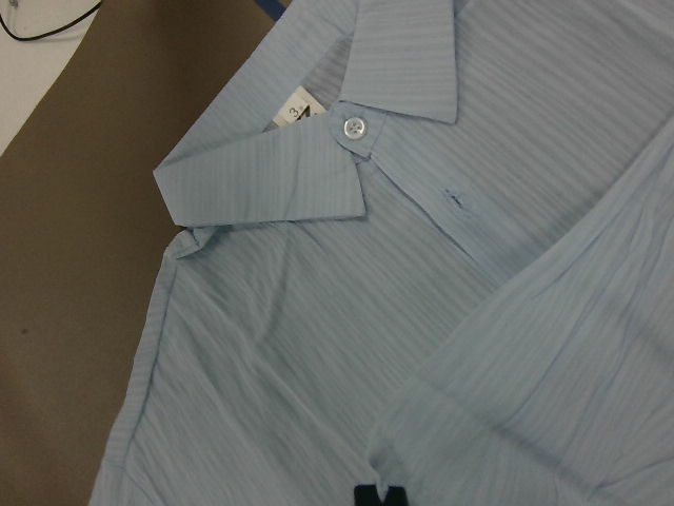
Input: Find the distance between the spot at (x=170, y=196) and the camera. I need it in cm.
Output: Roughly 30.0 cm.
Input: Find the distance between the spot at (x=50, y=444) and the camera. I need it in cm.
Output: Roughly 32.6 cm.
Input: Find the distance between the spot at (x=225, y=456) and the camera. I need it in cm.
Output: Roughly 27.8 cm.
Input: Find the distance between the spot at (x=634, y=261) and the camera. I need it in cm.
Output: Roughly 21.2 cm.
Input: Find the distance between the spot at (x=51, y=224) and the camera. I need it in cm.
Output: Roughly 34.0 cm.
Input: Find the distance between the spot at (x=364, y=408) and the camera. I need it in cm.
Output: Roughly 25.2 cm.
